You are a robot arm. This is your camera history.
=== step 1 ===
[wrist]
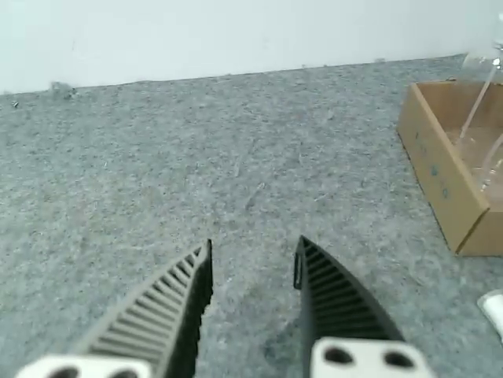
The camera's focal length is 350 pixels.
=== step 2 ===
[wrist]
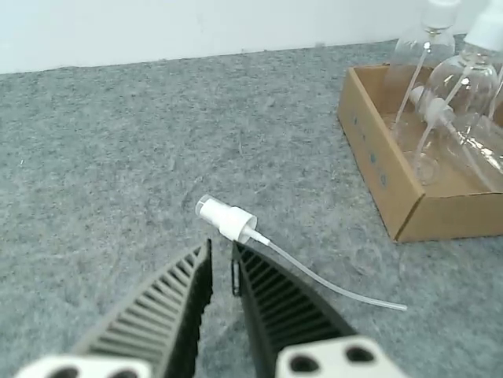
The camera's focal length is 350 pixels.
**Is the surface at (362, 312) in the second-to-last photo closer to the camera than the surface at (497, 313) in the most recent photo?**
yes

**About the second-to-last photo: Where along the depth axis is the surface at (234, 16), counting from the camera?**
39.2 cm

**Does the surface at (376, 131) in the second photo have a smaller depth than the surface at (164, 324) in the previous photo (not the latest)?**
no

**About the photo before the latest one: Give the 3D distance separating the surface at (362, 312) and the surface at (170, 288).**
5.1 cm

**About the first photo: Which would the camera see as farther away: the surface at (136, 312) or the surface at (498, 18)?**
the surface at (498, 18)

